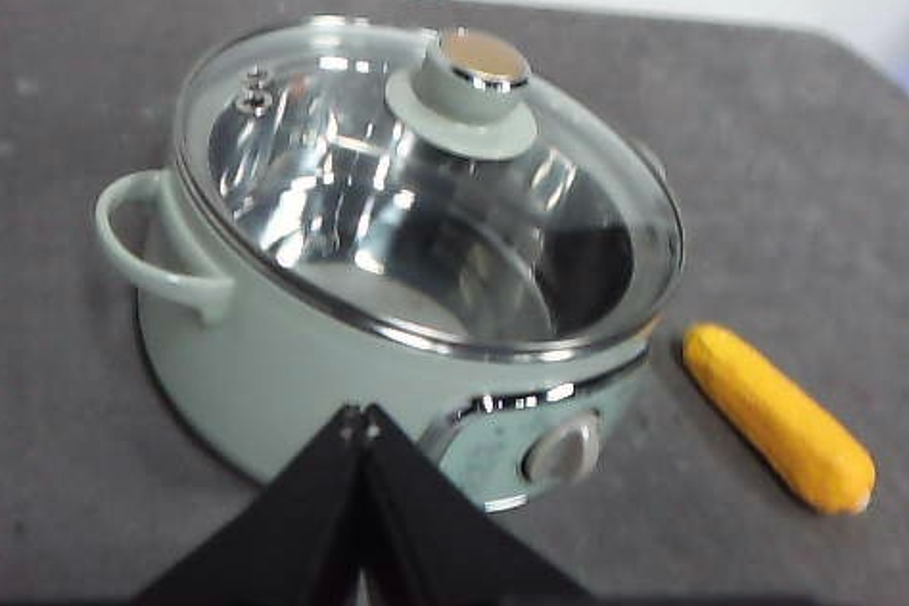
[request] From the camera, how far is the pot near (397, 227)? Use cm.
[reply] about 51.5 cm
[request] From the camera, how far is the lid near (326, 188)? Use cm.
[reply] about 49.3 cm
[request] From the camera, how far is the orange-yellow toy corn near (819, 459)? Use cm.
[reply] about 47.1 cm
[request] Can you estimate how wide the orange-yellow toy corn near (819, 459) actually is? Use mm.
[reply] about 42 mm
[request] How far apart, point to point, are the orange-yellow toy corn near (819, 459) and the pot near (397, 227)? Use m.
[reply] about 0.262 m
